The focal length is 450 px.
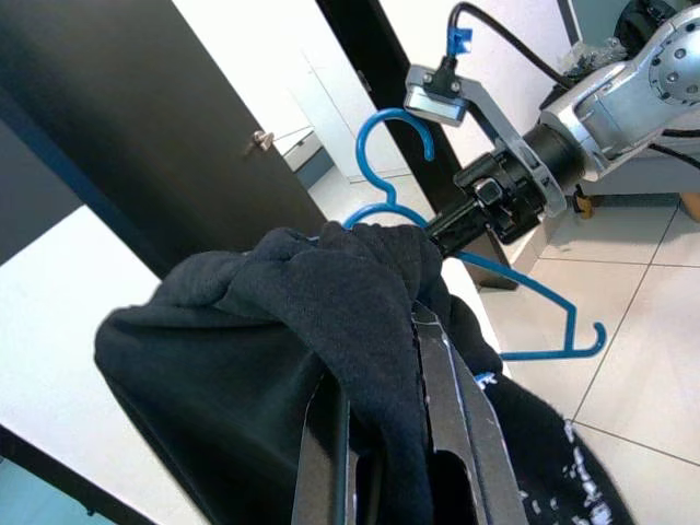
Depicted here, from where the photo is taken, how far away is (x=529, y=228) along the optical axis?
0.281 meters

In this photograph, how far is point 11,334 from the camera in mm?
703

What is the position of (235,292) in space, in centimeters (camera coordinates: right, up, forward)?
(-2.7, -0.7, 10.3)

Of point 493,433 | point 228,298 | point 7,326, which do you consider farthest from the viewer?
point 7,326

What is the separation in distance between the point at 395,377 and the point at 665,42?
0.282m

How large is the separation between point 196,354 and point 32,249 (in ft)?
2.550

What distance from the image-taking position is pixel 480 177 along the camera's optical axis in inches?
10.82

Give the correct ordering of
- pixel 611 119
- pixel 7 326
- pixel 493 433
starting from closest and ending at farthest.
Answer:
pixel 493 433
pixel 611 119
pixel 7 326

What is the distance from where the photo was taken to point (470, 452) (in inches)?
2.49

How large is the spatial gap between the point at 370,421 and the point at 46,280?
842 millimetres

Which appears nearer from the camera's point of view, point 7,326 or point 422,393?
point 422,393

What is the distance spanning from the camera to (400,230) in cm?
13.6

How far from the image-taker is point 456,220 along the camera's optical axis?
27.7 cm

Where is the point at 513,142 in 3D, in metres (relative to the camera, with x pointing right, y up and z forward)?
(0.100, 0.075, 0.272)

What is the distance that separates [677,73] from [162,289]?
28.7 centimetres

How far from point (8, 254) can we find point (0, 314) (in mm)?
96

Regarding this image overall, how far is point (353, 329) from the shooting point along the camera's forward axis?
0.247 ft

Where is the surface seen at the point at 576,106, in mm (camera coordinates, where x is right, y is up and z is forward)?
(139, 98, 272)

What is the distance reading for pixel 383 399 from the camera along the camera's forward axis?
6.5cm

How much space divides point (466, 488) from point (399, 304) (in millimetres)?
32

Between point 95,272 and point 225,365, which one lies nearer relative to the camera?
point 225,365

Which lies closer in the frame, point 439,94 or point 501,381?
point 501,381

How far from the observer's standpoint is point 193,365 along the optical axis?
4.74 inches
